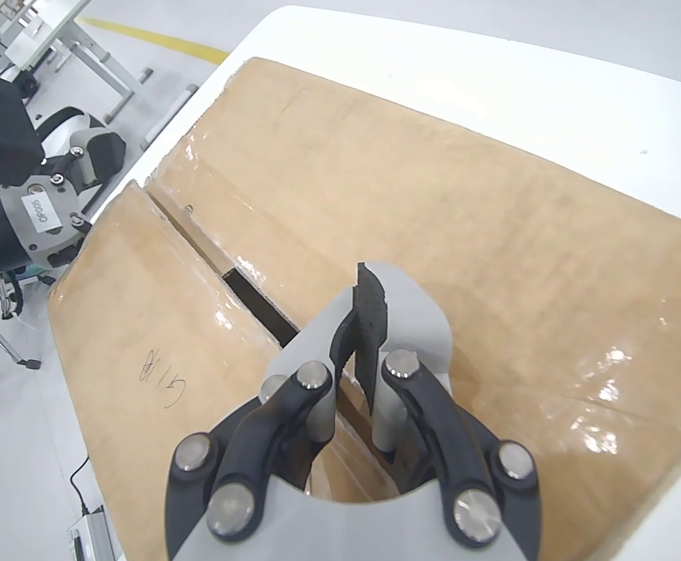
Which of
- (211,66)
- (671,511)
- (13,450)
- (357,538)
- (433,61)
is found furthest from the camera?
(211,66)

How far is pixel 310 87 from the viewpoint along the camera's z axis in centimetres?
20.5

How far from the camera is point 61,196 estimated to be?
0.277 meters

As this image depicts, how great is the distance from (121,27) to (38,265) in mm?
3834

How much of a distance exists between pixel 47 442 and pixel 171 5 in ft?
10.196

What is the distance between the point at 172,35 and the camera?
2299 mm

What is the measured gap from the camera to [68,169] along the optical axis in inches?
11.28

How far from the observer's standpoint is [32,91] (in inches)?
130.97

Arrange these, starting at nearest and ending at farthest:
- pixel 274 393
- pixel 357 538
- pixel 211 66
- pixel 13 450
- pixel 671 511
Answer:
pixel 357 538, pixel 274 393, pixel 671 511, pixel 13 450, pixel 211 66

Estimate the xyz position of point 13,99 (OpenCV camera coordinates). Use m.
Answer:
(-0.206, -0.114, 0.200)

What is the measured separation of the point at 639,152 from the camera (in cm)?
24.8

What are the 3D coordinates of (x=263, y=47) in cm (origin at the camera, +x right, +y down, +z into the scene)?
(-13.6, -40.4, 56.7)

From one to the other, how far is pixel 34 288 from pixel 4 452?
846 mm

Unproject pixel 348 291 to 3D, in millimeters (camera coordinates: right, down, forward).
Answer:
(2, 4, 121)

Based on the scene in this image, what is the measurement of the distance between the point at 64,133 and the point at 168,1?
5.886ft

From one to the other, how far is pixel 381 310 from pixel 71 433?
173.6 centimetres

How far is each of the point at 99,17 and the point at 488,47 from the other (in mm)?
4691

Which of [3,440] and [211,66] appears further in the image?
[211,66]

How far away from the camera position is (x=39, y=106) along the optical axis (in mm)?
2966

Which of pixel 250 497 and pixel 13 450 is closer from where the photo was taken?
pixel 250 497

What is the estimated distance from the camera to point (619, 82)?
27.5 centimetres

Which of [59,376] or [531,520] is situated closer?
[531,520]

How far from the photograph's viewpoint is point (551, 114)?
29.6 centimetres
